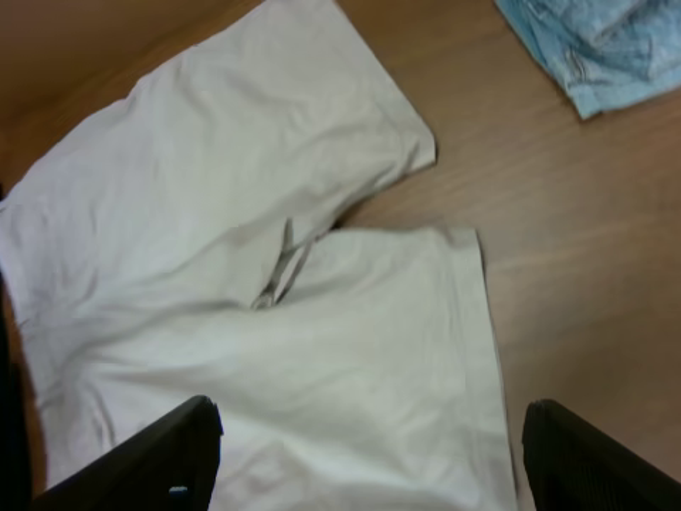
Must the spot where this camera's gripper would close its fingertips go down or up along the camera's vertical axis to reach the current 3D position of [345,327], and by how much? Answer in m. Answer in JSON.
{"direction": "down", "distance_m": 0.036}

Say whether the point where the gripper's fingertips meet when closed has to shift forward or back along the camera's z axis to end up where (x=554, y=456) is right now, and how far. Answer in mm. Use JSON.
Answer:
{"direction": "back", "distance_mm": 17}

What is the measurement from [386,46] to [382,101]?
58mm

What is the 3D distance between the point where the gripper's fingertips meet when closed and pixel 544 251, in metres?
0.343

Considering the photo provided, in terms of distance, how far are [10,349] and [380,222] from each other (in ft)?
1.698

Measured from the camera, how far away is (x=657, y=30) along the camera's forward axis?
0.350 m

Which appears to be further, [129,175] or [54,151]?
[54,151]

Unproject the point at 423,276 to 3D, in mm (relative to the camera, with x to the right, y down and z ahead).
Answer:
(78, 19, 427)

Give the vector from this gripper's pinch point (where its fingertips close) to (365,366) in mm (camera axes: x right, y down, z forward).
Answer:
(18, 72, 347)

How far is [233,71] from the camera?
0.524 metres

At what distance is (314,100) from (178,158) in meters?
0.178

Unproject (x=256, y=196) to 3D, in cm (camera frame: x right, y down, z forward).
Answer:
(-9.0, -6.3, 50.1)

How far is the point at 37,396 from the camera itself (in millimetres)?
595

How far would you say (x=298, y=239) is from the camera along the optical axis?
47.7 centimetres

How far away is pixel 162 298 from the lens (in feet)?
1.756

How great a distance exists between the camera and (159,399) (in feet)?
1.725

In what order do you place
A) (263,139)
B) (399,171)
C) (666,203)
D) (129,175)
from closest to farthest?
1. (666,203)
2. (399,171)
3. (263,139)
4. (129,175)

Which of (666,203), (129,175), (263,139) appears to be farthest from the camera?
(129,175)

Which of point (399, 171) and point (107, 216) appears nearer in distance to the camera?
point (399, 171)

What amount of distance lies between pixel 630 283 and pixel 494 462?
0.191 meters

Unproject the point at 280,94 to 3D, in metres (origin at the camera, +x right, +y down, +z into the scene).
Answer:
(-0.064, -0.173, 0.499)

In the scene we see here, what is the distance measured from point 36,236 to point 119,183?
148mm

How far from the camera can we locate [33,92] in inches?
24.14

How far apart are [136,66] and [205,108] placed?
123mm

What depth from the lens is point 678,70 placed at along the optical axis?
355 mm

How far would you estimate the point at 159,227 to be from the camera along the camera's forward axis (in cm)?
54.5
